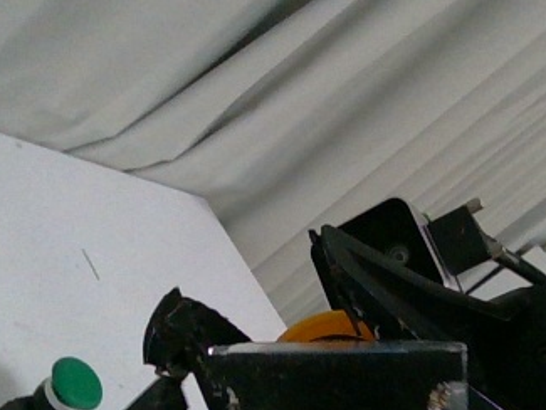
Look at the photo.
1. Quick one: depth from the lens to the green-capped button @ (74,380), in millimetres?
Estimated at 424 mm.
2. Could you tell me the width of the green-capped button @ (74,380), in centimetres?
Close to 3.7 cm.
